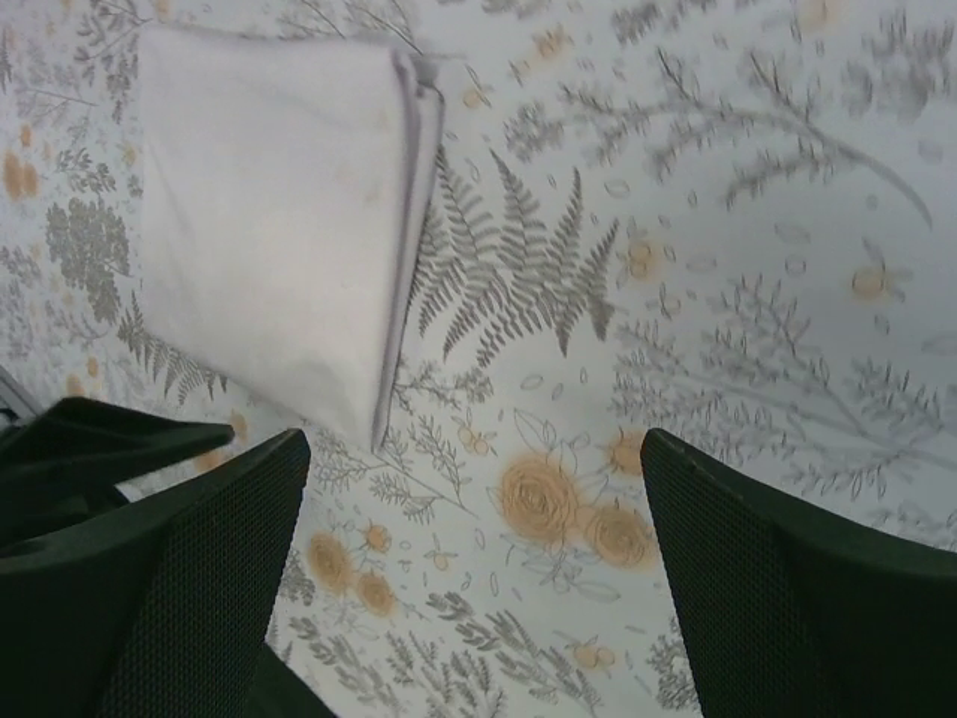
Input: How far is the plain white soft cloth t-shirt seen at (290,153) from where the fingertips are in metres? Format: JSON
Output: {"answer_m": 0.232}
